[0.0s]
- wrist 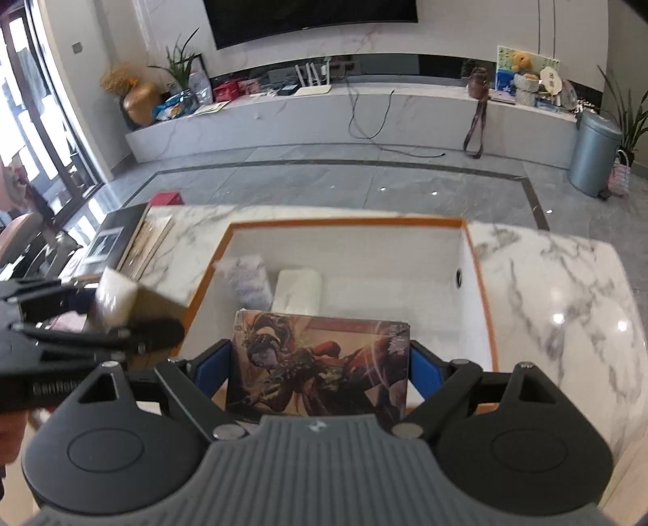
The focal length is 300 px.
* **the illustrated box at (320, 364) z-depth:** 12.1 centimetres
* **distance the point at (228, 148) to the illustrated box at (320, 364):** 200.3 centimetres
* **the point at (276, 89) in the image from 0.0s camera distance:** 162.7 centimetres
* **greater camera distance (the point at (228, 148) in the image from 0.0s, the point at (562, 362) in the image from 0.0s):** the point at (228, 148) in the image from 0.0s
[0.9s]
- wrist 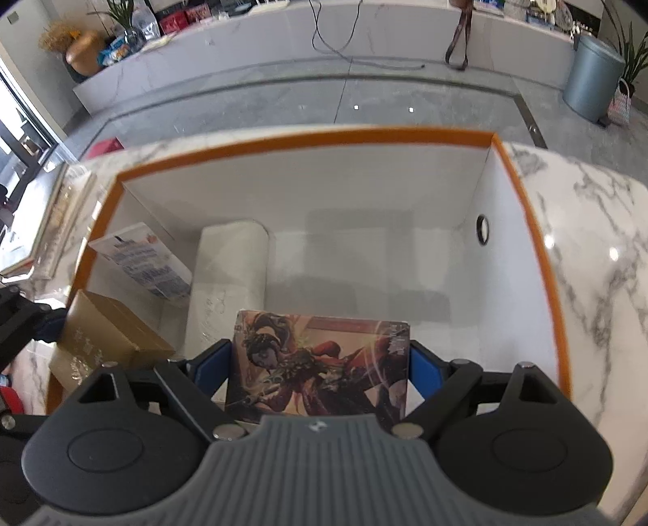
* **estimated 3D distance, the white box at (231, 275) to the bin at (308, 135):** 12.7 centimetres
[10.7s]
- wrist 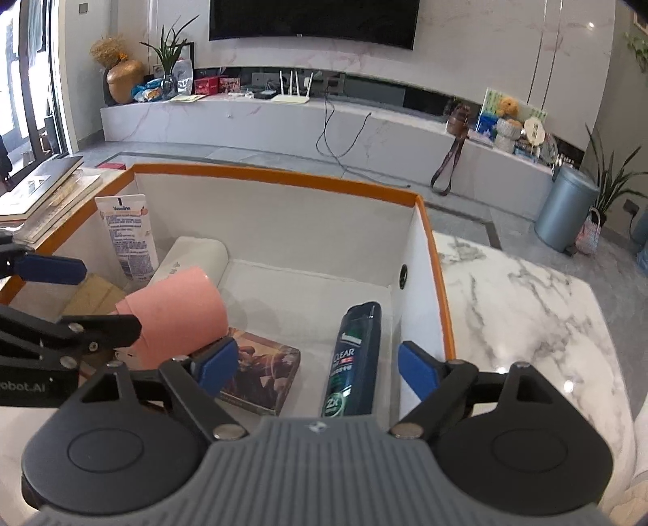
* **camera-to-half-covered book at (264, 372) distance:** 21.2 centimetres
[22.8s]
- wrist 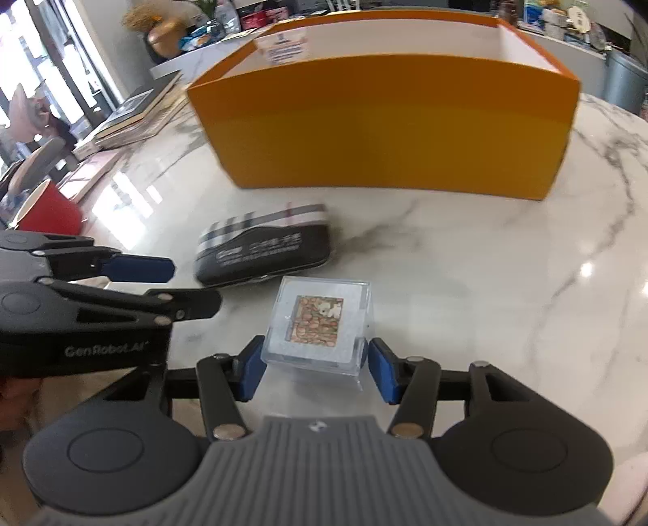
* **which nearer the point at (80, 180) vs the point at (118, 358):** the point at (118, 358)
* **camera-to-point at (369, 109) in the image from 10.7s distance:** 143.8 centimetres
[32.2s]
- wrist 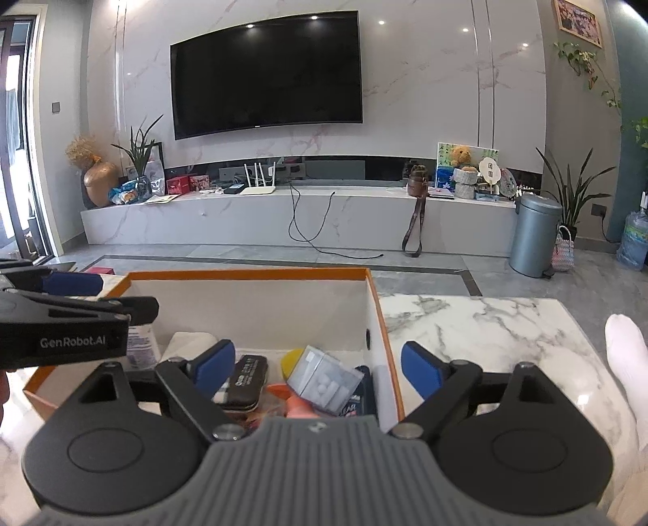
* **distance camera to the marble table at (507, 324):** 38.9 centimetres
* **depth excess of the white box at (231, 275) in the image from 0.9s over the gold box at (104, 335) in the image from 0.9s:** 11.7 centimetres
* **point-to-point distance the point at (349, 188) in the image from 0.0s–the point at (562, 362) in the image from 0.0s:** 114.5 centimetres
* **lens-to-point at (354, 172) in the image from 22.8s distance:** 23.5 centimetres
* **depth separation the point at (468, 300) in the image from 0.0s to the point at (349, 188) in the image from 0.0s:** 100.0 centimetres
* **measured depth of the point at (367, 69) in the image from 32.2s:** 141.1 centimetres
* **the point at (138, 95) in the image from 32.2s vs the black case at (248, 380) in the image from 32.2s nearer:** the black case at (248, 380) in the image from 32.2s
